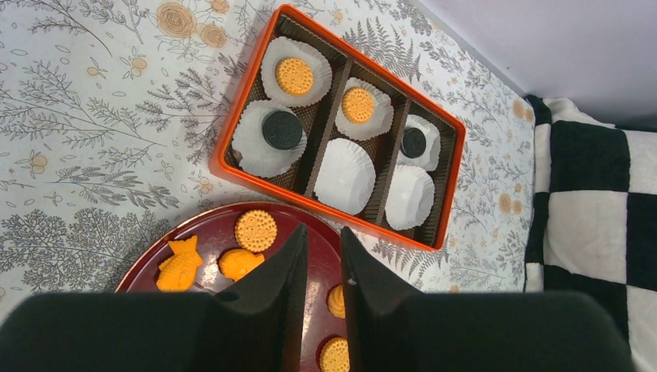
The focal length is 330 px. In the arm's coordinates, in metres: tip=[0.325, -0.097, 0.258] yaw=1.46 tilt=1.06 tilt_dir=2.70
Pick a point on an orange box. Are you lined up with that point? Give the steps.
Orange box: pixel (233, 127)
Where the gripper would land, going straight down: (216, 226)
Offset right in the image ≈ 0.003 m
Offset up in the image ≈ 0.097 m
Image right, in the arm's axes = (cos(yaw), sin(yaw)) = (cos(1.46), sin(1.46)) = (0.111, 0.994)
Image up, in the arm's axes = (-sin(yaw), cos(yaw)) = (-0.994, 0.111)
Move = offset right × image right + offset up × image up = 0.003 × (0.111, 0.994) + 0.097 × (-0.994, 0.111) = (-0.096, 0.014) m
Target = tip + move = (0.325, -0.097) + (-0.096, 0.014) = (0.229, -0.083) m
Distance to move = √((-0.096)² + 0.014²) = 0.097 m
Lined up (within 0.02 m)? 0.097 ≥ 0.02, so no
